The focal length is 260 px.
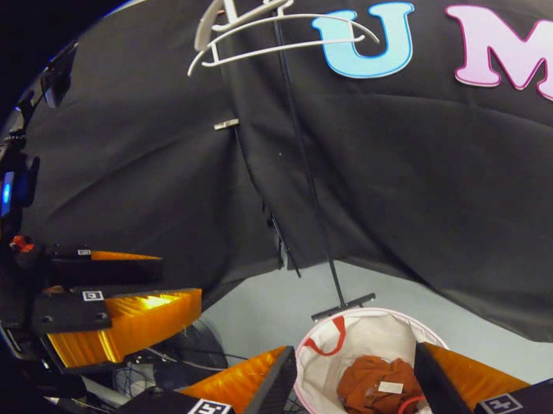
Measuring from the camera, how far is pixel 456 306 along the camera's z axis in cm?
74.2

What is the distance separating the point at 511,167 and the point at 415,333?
523 mm

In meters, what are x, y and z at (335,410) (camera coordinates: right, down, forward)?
(0.079, 0.456, 0.332)

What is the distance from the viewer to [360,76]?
1.950ft

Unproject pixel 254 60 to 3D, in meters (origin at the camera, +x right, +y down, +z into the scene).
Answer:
(-0.134, -0.632, 0.808)

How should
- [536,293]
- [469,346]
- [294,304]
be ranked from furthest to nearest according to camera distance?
[294,304]
[469,346]
[536,293]

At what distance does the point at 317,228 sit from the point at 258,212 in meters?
0.314

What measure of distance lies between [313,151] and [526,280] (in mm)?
922

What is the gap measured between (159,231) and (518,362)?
1.630 meters

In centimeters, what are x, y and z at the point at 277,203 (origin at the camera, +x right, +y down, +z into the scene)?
(0.3, -1.9, 117.8)

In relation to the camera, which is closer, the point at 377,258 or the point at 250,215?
the point at 377,258

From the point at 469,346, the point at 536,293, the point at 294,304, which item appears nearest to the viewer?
the point at 536,293

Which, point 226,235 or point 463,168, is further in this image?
point 226,235

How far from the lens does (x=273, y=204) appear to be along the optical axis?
1183 mm

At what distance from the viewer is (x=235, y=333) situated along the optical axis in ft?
3.615

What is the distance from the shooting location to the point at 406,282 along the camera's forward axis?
0.951 m

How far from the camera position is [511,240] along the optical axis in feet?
1.558

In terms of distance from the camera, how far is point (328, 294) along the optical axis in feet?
3.624

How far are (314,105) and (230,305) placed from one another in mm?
1162

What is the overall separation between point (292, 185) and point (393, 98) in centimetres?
63.9

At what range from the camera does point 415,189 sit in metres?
0.663

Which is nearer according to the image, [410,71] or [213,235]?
[410,71]

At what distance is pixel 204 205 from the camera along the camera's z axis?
111.2 centimetres
